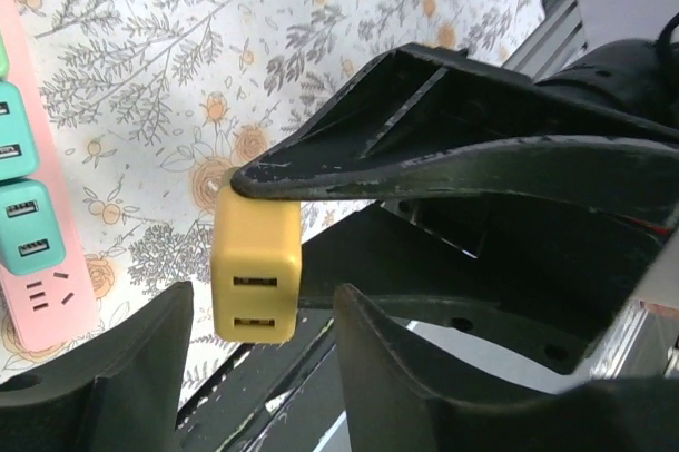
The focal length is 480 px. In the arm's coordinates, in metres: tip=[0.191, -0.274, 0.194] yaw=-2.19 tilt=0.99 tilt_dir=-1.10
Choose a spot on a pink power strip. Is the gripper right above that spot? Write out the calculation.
Pink power strip: pixel (50, 295)
Going straight down, the gripper lands at: (94, 248)
Gap right in the image ≈ -0.031 m
Gap up in the image ≈ -0.022 m
Image right, in the arm's axes = (cos(yaw), sin(yaw)) = (cos(-2.19), sin(-2.19)) = (-0.580, -0.814)
Image up, in the arm's axes = (-sin(yaw), cos(yaw)) = (0.814, -0.580)
Move = gap right × image right + gap up × image up = -0.031 × (-0.580, -0.814) + (-0.022) × (0.814, -0.580) = (0.000, 0.038) m
Target = tip + move = (0.191, -0.274) + (0.000, 0.038) = (0.191, -0.236) m
Length of the move = √(0.000² + 0.038²) = 0.038 m
Lined up (within 0.02 m)? 0.038 ≥ 0.02, so no
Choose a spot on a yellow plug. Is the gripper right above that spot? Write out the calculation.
Yellow plug: pixel (256, 243)
Going straight down, the gripper lands at: (94, 248)
Gap right in the image ≈ -0.010 m (as if seen from straight overhead; perspective puts the point's pixel right of the landing spot)
Gap up in the image ≈ 0.016 m
Image right, in the arm's axes = (cos(yaw), sin(yaw)) = (cos(-2.19), sin(-2.19)) = (-0.580, -0.814)
Image up, in the arm's axes = (-sin(yaw), cos(yaw)) = (0.814, -0.580)
Move = gap right × image right + gap up × image up = -0.010 × (-0.580, -0.814) + 0.016 × (0.814, -0.580) = (0.019, -0.001) m
Target = tip + move = (0.191, -0.274) + (0.019, -0.001) = (0.210, -0.275) m
Length of the move = √(0.019² + (-0.001)²) = 0.019 m
Lined up (within 0.02 m)? 0.019 < 0.02, so yes
